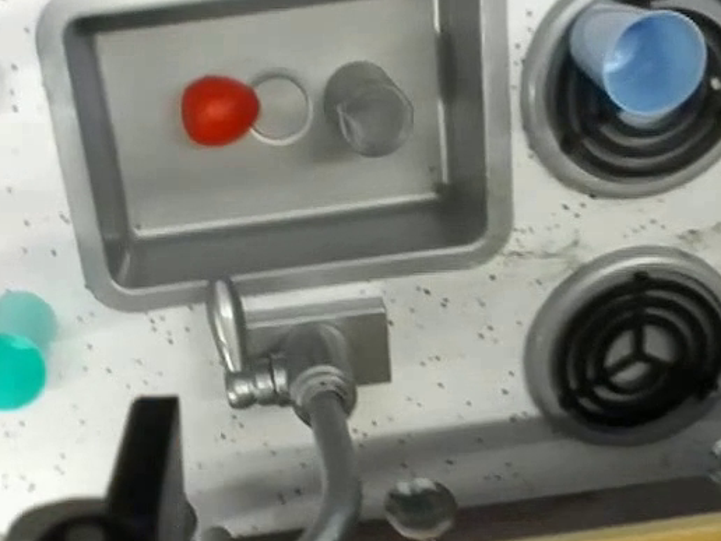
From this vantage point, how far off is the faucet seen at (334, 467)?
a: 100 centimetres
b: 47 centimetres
b
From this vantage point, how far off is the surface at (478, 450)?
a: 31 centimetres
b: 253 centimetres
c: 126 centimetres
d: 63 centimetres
d
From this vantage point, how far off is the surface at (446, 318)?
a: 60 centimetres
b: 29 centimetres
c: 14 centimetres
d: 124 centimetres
a
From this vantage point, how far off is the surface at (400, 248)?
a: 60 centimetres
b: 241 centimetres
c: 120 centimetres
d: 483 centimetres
a
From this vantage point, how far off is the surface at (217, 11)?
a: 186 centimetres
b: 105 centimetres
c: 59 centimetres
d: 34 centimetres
c
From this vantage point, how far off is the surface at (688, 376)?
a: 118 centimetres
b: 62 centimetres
b
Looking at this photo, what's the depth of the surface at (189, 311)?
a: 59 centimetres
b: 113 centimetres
a
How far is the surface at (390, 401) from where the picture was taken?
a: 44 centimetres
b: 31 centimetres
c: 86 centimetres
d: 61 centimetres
d
